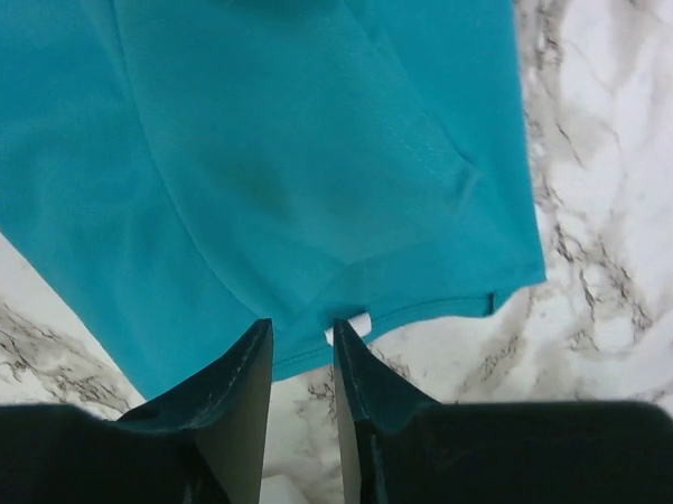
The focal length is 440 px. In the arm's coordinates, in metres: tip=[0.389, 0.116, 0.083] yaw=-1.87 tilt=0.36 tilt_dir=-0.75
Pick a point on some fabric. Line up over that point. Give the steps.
Fabric: pixel (206, 167)
Going straight down, the gripper lands at: (284, 243)
Gap right in the picture ≈ -0.030 m
Gap up in the picture ≈ 0.038 m
Picture right, in the arm's axes = (cos(yaw), sin(yaw)) = (cos(-1.87), sin(-1.87)) = (-0.295, -0.956)
Picture up, in the arm's axes = (-sin(yaw), cos(yaw)) = (0.956, -0.295)
Move = gap right × picture right + gap up × picture up = -0.030 × (-0.295, -0.956) + 0.038 × (0.956, -0.295) = (0.045, 0.017) m
Target = tip + move = (0.389, 0.116) + (0.045, 0.017) = (0.434, 0.133) m
Distance to move = √(0.045² + 0.017²) = 0.048 m
Lined up before the move (within 0.02 m)? 0.048 ≥ 0.02, so no
